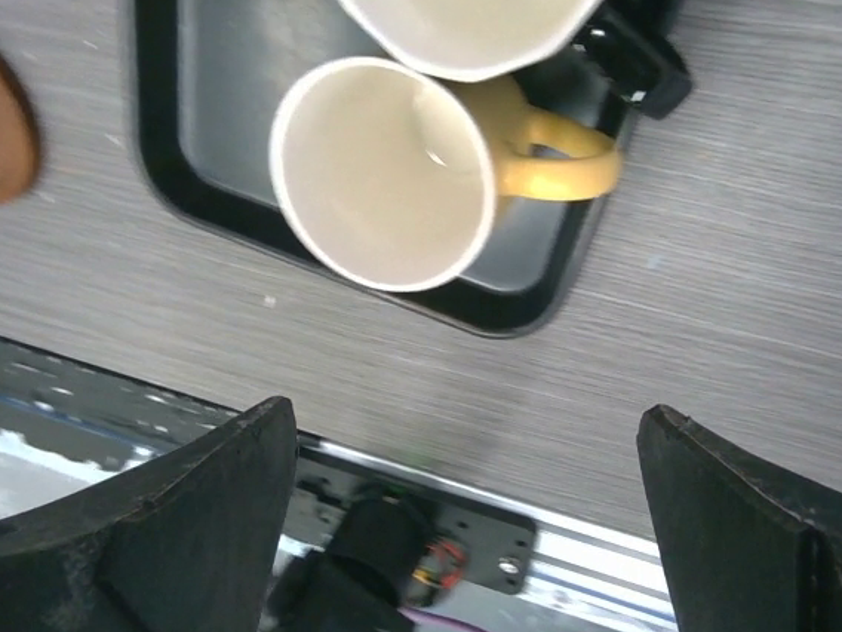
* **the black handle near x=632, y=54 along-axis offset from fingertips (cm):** 9.2
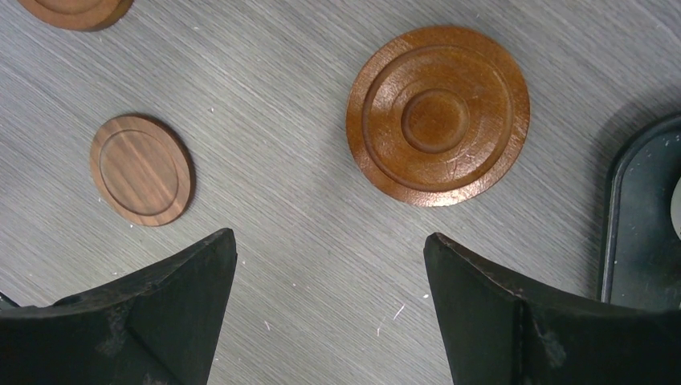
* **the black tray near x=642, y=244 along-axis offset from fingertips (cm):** 3.4
